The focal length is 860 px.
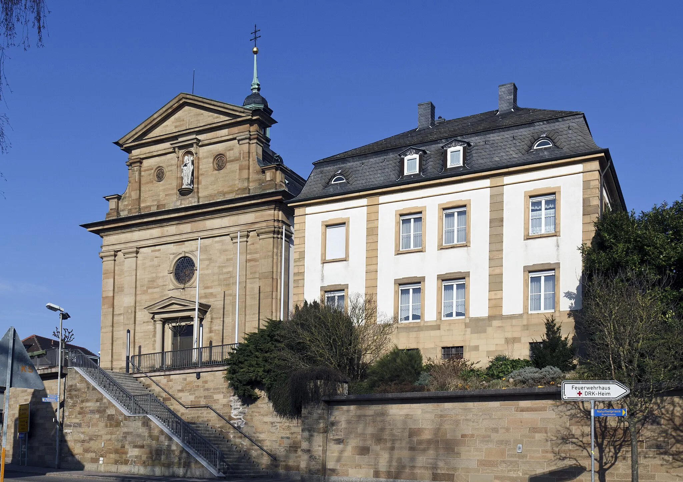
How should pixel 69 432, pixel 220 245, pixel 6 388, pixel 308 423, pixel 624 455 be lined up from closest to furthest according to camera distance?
pixel 6 388
pixel 624 455
pixel 308 423
pixel 69 432
pixel 220 245

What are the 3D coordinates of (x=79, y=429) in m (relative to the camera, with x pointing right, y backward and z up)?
(-10.31, -33.88, -7.42)

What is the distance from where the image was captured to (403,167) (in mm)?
34906

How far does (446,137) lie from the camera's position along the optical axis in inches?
1372

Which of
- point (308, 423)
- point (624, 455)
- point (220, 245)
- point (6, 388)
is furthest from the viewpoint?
point (220, 245)

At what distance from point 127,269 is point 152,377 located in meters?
8.46

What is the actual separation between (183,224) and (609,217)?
70.2 ft

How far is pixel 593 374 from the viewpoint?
81.6 ft

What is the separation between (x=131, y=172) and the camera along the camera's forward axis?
4453 centimetres

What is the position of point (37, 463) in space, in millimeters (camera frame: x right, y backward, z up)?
(-12420, -35125, -9074)

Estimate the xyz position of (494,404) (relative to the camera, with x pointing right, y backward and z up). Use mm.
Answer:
(4356, -24438, -4636)

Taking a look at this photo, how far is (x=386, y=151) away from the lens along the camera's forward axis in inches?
1415

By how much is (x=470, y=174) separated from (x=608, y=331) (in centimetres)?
1030

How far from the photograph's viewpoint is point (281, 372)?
104 feet

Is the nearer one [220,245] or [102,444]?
[102,444]

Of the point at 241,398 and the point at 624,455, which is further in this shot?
the point at 241,398

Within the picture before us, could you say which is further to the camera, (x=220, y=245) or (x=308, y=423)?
(x=220, y=245)

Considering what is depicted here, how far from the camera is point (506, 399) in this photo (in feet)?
79.6

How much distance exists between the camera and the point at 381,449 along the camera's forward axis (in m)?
26.3

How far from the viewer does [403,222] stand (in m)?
34.1

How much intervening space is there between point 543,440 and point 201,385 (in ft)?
52.2

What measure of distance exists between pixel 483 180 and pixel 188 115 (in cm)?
1713

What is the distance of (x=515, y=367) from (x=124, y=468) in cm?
1457
